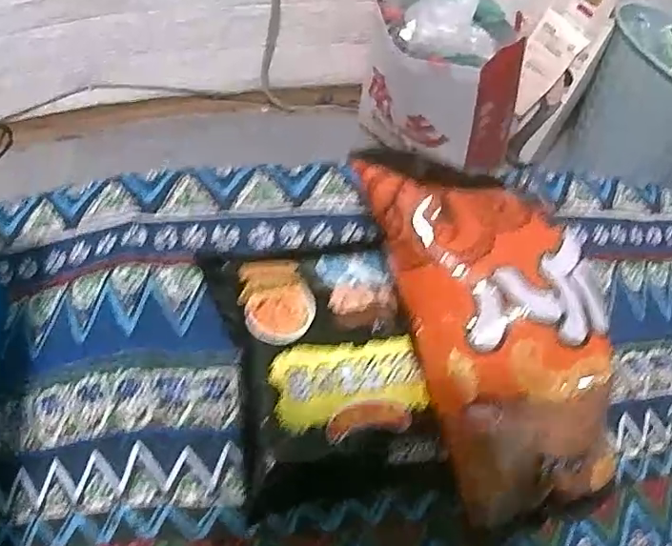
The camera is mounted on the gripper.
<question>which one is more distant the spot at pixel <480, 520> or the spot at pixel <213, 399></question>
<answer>the spot at pixel <213, 399></answer>
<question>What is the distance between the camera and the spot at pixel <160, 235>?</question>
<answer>264 millimetres</answer>
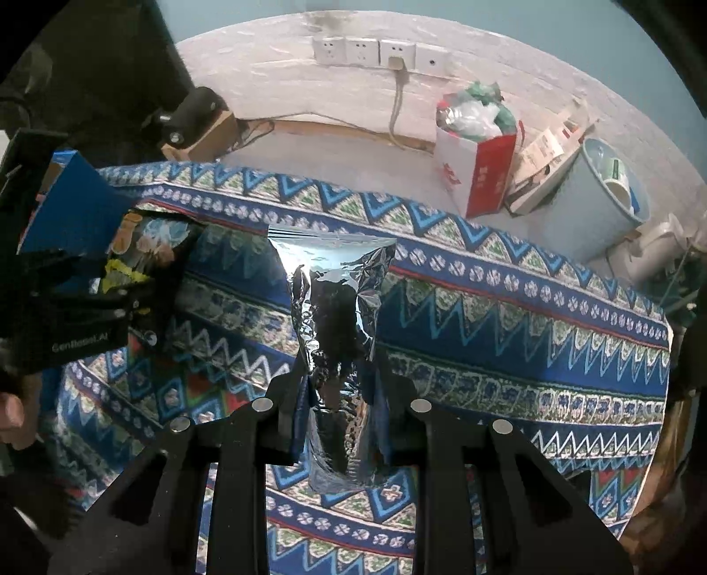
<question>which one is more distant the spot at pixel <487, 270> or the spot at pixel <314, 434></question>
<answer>the spot at pixel <487, 270></answer>
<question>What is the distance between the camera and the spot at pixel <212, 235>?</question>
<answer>214 millimetres</answer>
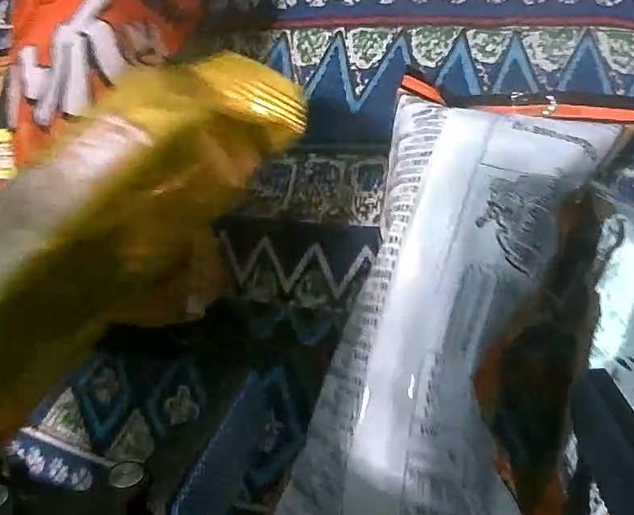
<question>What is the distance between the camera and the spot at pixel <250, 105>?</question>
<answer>128 millimetres</answer>
